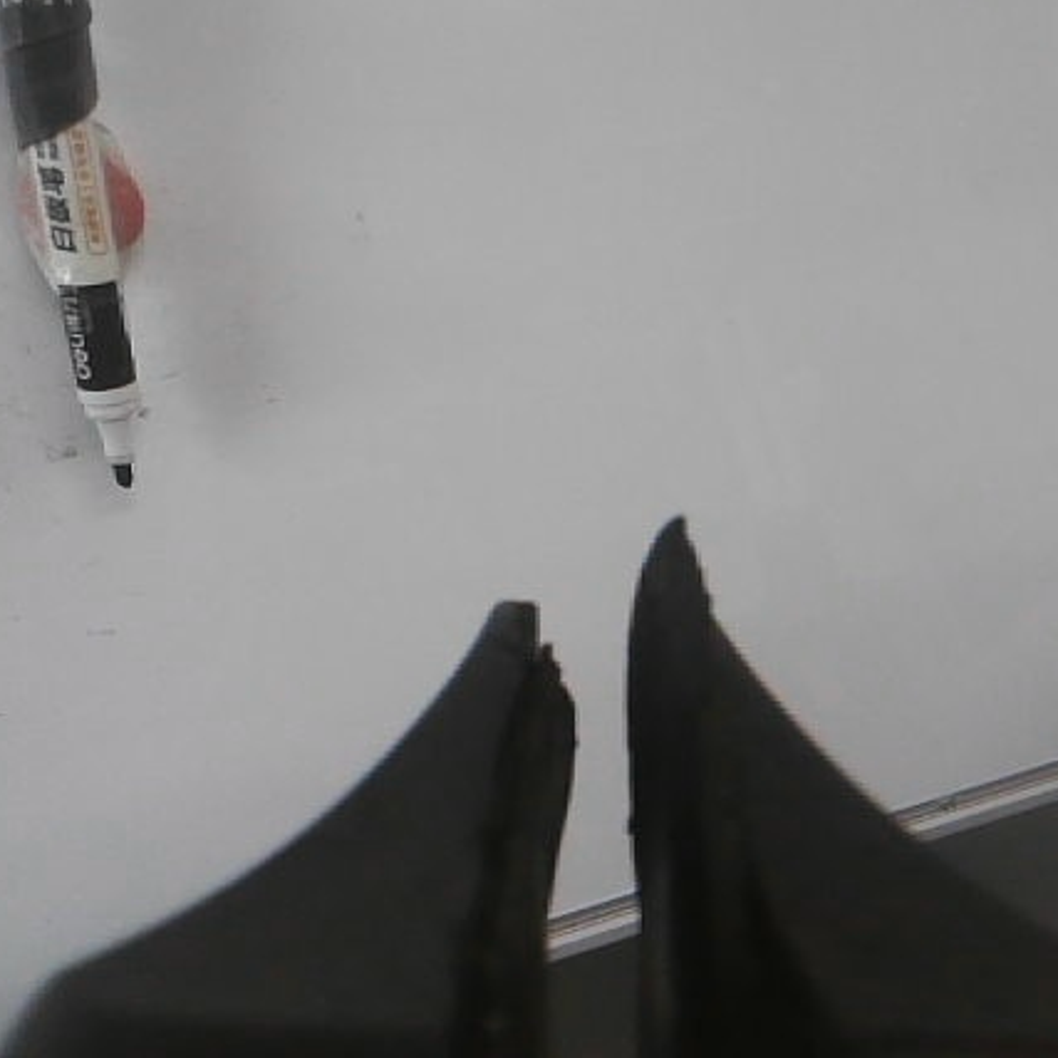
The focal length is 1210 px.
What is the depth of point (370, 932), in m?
0.064
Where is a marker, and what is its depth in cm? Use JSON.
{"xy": [43, 6], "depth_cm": 27.4}
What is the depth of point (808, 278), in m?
0.377
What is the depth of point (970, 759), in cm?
46.6
